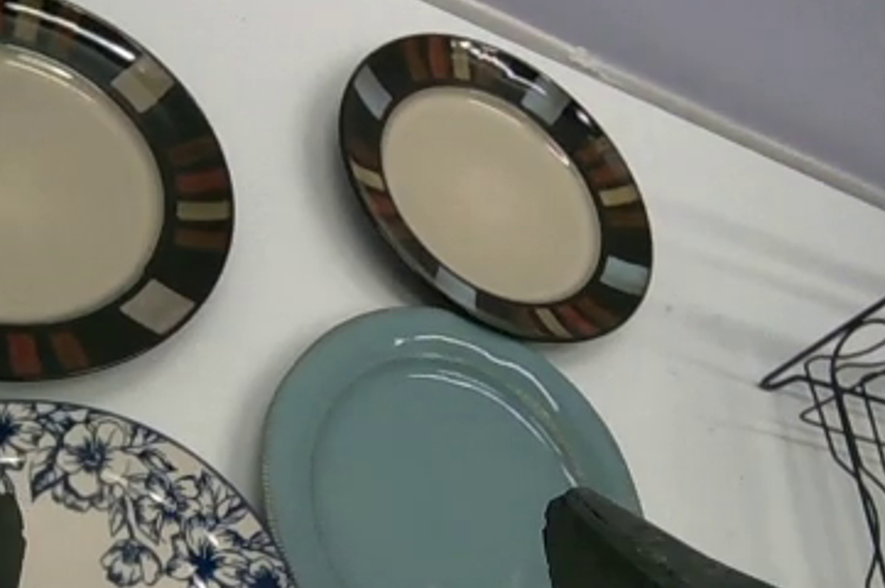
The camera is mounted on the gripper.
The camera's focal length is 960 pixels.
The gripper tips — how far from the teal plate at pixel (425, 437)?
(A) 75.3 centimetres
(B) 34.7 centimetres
B

